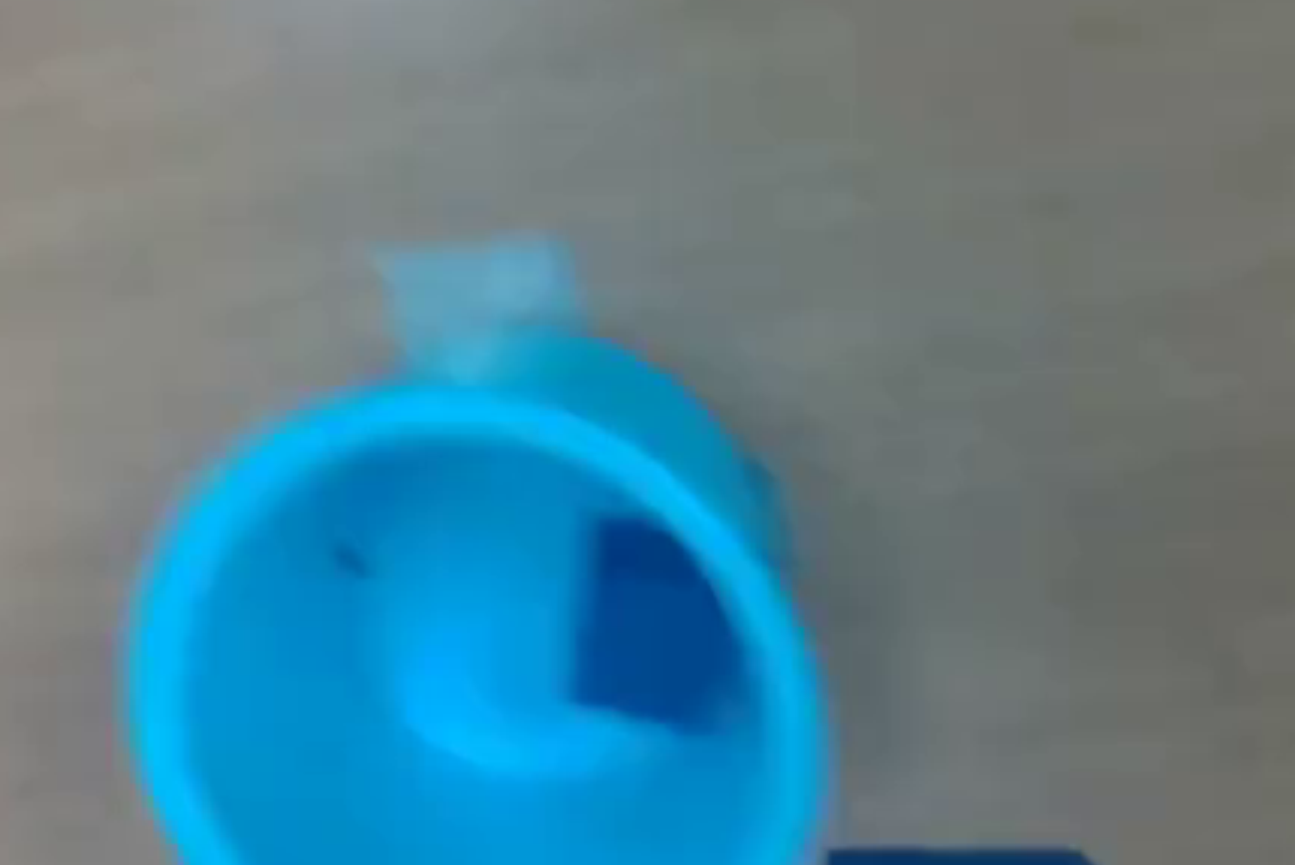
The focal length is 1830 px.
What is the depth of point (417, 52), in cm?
31.1
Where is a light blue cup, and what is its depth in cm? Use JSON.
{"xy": [492, 854], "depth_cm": 31.3}
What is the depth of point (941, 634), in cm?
33.2
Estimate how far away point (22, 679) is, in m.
0.350
